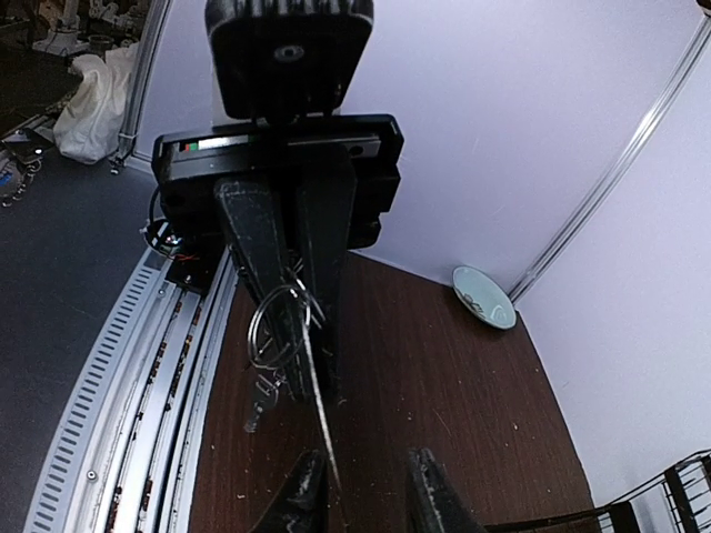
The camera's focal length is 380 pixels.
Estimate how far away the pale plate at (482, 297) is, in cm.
92.0
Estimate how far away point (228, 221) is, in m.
0.118
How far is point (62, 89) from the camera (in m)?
0.738
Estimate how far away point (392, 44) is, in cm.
60.0
